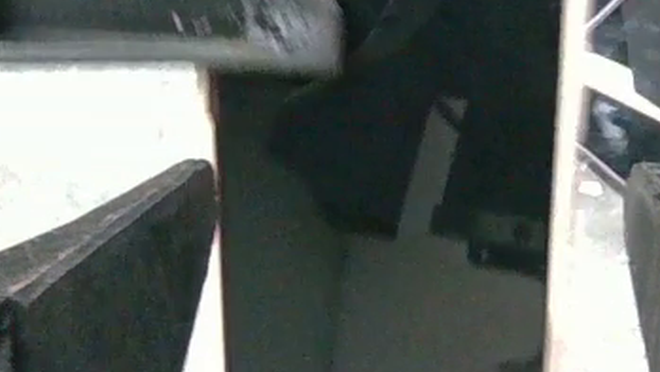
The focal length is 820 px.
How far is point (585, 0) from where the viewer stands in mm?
138

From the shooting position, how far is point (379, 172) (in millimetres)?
163

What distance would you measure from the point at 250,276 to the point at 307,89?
4.3cm

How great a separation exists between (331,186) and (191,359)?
0.705 ft

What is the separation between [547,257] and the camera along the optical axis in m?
0.157

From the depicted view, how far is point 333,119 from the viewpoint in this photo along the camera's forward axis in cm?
16.2

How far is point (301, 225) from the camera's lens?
0.172m

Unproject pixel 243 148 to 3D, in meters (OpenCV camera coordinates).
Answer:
(-0.017, -0.008, 0.171)

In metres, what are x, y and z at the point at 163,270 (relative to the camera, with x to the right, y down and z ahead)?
(-0.025, 0.013, 0.136)

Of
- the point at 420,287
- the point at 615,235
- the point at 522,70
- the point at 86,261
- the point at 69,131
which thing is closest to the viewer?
the point at 86,261

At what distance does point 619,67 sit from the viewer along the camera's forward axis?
32.6 cm

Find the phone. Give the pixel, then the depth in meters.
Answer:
[394, 119], 0.158 meters

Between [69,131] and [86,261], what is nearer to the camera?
[86,261]

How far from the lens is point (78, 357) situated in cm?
10.8

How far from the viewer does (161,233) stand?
0.134 m

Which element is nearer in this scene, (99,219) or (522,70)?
(99,219)

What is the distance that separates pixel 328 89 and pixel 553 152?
4.5 centimetres

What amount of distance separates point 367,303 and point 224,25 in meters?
0.063
